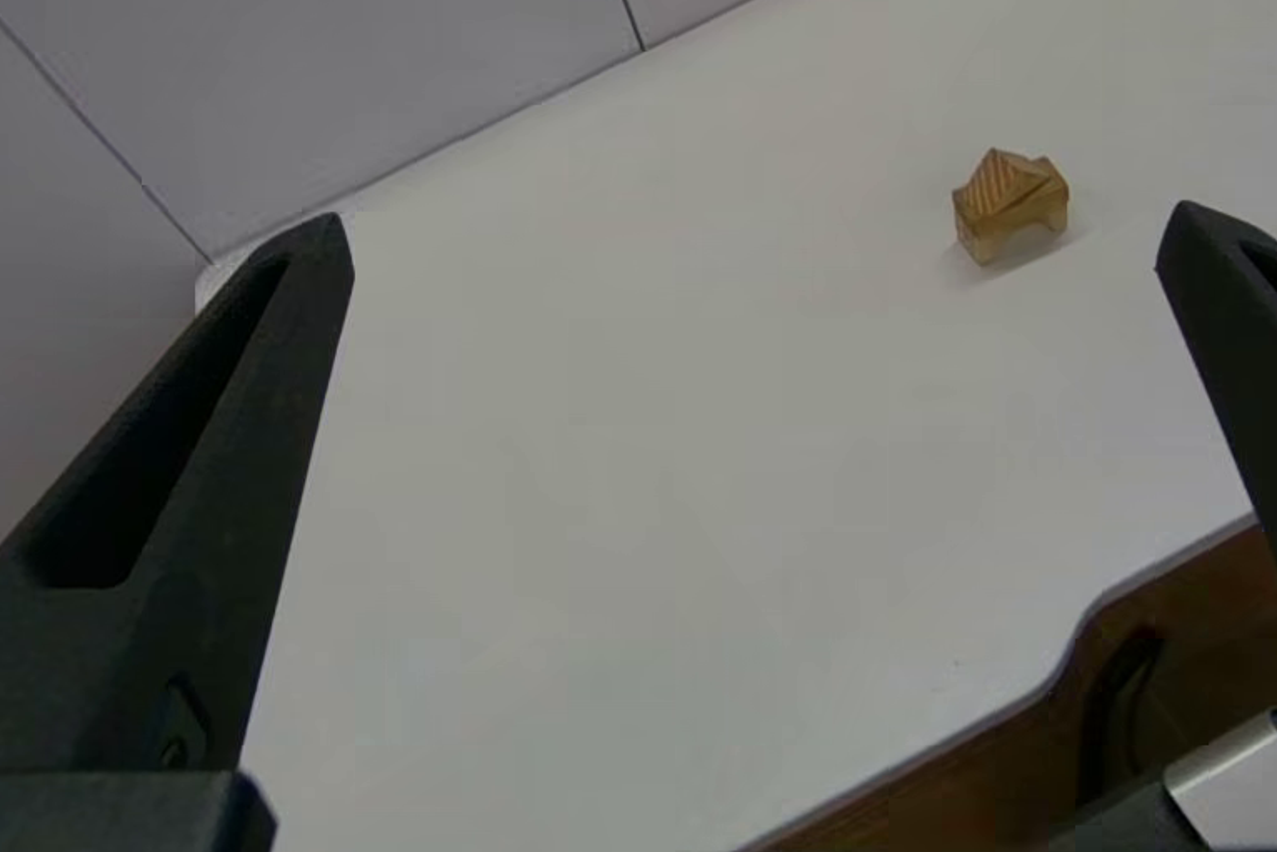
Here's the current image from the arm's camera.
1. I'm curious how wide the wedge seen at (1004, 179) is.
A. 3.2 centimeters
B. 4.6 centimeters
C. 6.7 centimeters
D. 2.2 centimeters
C
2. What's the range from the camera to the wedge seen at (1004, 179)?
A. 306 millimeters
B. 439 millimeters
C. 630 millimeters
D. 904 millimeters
C
